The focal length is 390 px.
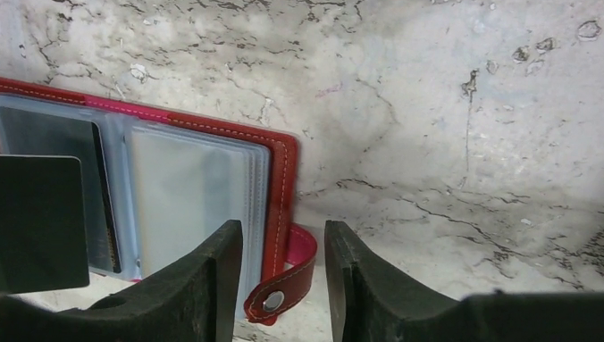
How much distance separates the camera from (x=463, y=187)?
0.487 feet

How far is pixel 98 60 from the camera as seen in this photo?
0.17m

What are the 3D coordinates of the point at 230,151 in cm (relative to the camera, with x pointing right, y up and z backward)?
(-2.9, 0.8, -15.8)

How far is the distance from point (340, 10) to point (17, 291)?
18.9 cm

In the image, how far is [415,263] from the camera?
0.17m

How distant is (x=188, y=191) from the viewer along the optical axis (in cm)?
17.1

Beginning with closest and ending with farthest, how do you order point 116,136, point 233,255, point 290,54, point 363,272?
point 363,272, point 233,255, point 290,54, point 116,136

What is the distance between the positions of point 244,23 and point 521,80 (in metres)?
0.10

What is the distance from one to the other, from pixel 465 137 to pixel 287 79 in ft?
0.23

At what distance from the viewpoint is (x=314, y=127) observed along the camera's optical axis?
0.508ft

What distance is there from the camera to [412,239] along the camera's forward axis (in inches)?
6.43

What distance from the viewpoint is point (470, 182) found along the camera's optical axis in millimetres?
147

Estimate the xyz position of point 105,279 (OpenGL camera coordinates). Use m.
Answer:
(-0.117, -0.065, -0.228)

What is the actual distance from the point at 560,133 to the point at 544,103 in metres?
0.01

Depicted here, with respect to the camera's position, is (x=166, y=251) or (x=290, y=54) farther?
(x=166, y=251)

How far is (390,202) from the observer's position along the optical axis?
159 millimetres

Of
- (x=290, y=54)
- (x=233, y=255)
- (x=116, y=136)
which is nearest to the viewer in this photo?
(x=233, y=255)

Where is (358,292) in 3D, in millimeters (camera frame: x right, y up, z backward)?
(12, -26, -83)

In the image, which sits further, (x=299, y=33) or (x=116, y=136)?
(x=116, y=136)

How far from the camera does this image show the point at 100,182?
0.582 ft

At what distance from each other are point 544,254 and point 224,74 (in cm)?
14.5

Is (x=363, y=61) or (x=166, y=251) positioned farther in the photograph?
(x=166, y=251)

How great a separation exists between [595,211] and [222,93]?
14.8 cm
